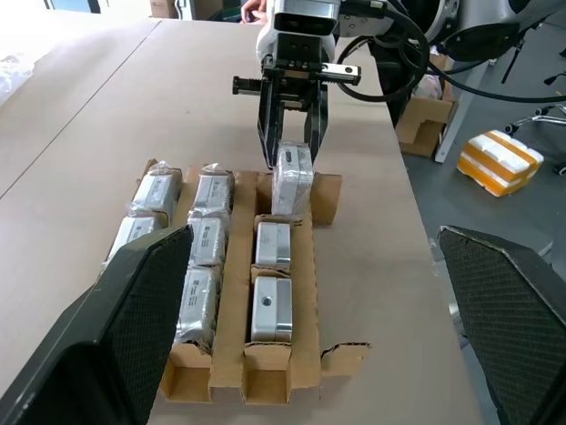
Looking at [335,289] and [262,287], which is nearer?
[262,287]

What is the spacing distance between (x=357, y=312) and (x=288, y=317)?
0.070 metres

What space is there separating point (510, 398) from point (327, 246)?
8.65 inches

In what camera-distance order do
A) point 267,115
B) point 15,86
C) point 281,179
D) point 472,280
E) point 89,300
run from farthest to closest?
point 15,86
point 267,115
point 281,179
point 472,280
point 89,300

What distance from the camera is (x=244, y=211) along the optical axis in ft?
0.871

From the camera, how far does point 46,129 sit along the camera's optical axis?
38.2 cm

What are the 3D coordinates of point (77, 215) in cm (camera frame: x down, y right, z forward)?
(0.2, -17.2, 29.9)

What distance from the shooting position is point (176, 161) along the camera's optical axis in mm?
354

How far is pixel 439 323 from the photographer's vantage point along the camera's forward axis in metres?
0.243

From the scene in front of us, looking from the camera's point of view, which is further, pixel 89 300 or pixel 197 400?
pixel 197 400

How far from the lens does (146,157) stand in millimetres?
356

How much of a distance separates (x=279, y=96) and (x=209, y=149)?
0.120 metres

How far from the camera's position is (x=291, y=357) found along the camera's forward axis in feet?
0.631

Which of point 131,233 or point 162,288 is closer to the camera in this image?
point 162,288

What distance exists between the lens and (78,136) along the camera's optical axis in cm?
37.8

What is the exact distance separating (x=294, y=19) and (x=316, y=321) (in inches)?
7.91

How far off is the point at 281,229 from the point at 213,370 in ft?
0.316

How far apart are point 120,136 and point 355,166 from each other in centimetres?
24.7

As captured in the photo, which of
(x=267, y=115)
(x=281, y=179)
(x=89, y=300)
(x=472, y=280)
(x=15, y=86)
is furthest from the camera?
(x=15, y=86)

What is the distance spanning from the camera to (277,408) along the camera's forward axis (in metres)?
0.201

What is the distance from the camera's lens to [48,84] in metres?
0.448

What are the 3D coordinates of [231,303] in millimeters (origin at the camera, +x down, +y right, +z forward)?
(54, -31, 213)

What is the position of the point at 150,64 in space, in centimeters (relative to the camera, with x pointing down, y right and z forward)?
(-21.0, -18.7, 50.5)
